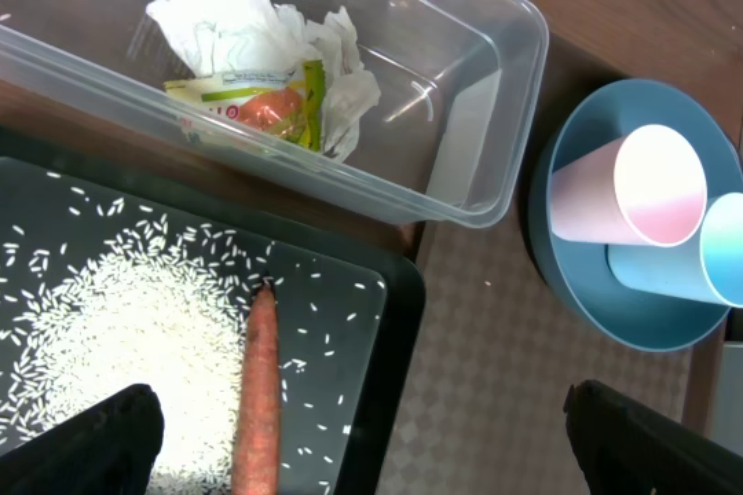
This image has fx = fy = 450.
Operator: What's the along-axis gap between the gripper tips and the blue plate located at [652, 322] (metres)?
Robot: 0.214
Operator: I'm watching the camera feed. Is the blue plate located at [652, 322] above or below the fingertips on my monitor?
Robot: above
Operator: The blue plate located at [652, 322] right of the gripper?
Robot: yes
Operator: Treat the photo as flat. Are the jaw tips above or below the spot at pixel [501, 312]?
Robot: below
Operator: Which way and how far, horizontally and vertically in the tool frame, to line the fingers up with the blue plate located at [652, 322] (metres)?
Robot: 0.227 right, 0.131 down
